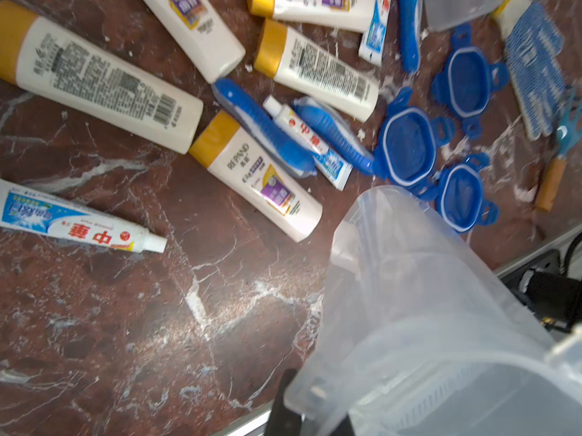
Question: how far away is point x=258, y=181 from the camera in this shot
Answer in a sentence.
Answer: The camera is 9.5 inches from point x=258, y=181.

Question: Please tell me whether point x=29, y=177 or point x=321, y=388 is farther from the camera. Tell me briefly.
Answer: Point x=29, y=177.

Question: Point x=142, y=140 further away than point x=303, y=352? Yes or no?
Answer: no

